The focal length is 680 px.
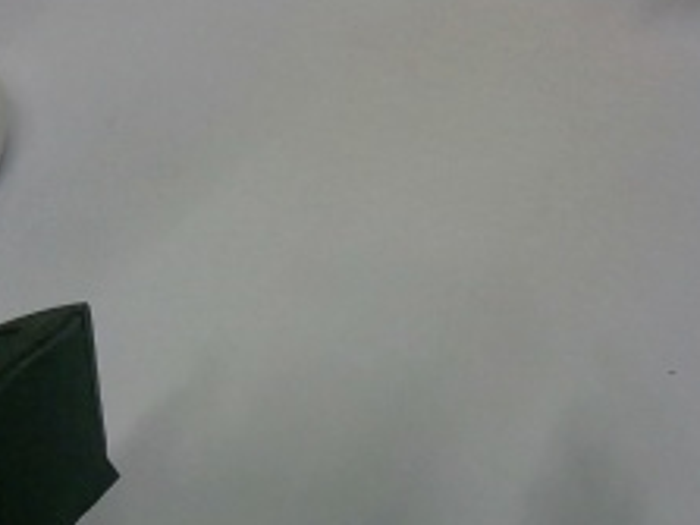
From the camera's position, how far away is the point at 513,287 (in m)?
0.190

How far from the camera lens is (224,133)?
23.9cm

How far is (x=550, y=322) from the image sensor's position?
18.2cm

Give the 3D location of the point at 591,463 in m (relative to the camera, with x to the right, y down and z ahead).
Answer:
(0.056, 0.047, 0.154)

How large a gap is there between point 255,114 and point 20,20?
12.4cm

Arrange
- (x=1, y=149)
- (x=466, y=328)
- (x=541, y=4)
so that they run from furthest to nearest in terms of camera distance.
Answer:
1. (x=541, y=4)
2. (x=1, y=149)
3. (x=466, y=328)

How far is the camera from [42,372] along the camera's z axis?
7.8cm

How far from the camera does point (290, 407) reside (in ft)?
0.544

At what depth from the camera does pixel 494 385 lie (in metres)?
0.169

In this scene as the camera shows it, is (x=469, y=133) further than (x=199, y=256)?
Yes

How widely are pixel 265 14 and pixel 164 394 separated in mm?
185

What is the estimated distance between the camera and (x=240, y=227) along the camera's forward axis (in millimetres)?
208

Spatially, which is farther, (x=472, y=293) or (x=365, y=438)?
(x=472, y=293)

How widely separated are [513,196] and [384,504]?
10.9 centimetres

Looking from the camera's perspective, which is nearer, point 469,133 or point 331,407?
point 331,407

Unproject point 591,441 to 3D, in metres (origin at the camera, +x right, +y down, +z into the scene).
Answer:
(0.058, 0.043, 0.158)

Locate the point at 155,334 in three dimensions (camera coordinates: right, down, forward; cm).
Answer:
(-5.1, 1.9, 18.1)

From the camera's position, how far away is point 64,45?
0.279 m

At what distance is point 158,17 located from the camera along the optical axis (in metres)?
0.293

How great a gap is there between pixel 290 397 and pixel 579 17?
213mm

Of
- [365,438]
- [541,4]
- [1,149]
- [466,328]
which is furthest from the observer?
[541,4]

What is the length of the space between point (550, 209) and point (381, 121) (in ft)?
0.225

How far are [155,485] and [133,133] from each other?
5.21 inches
